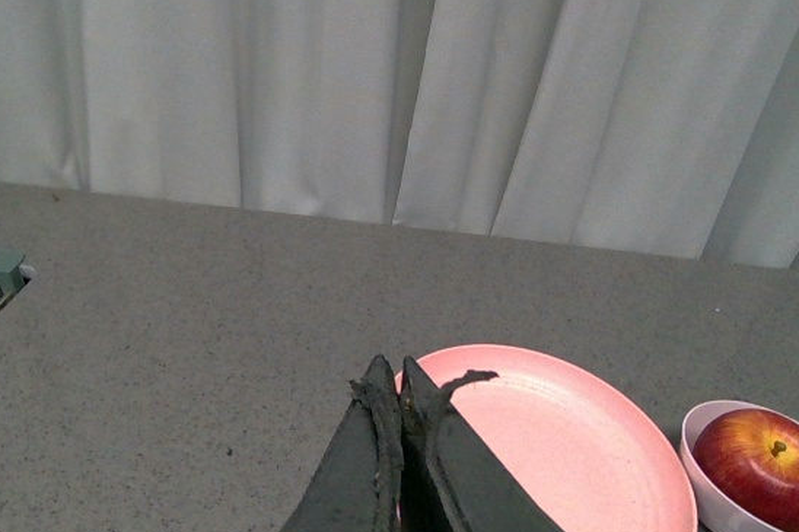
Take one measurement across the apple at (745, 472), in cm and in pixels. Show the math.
True size: about 6.9 cm
Endpoints: (745, 408), (745, 509)
Size in pixels = 509 - 408 = 101 px
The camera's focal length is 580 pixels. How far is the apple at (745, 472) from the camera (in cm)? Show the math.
Distance from the camera = focal length * true size / size in pixels = 580 * 6.9 / 101 = 39.6 cm
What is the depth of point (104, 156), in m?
0.75
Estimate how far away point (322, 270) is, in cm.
65.1
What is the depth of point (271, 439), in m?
0.45
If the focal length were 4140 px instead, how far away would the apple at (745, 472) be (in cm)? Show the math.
Distance from the camera = focal length * true size / size in pixels = 4140 * 6.9 / 101 = 282.8 cm
